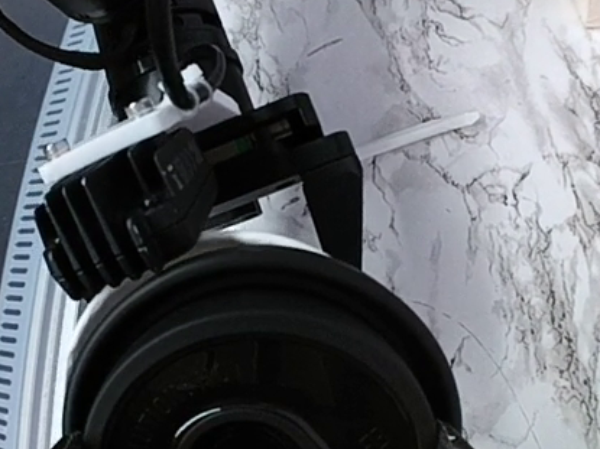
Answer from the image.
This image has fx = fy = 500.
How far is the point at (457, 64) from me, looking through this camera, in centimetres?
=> 32.5 centimetres
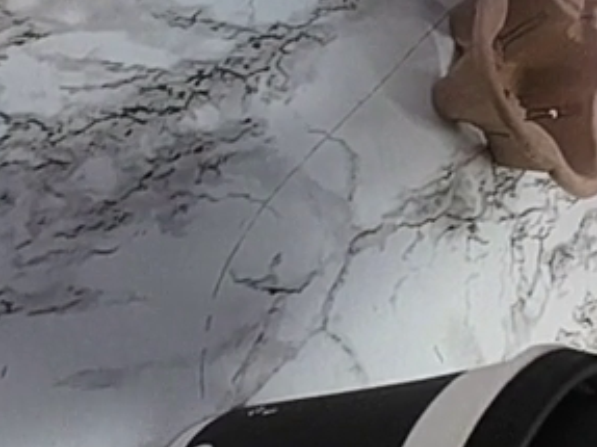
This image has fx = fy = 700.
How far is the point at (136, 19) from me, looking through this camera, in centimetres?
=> 20.3 centimetres
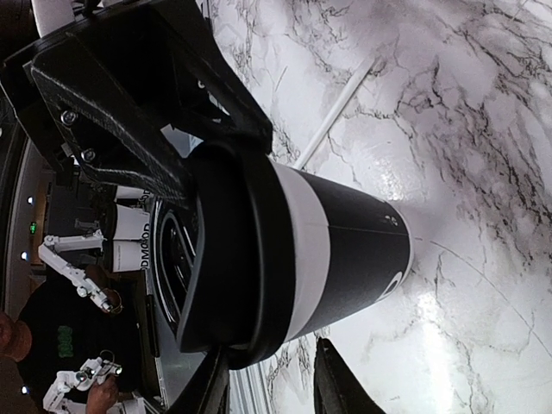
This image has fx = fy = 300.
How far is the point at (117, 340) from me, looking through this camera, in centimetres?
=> 88.9 centimetres
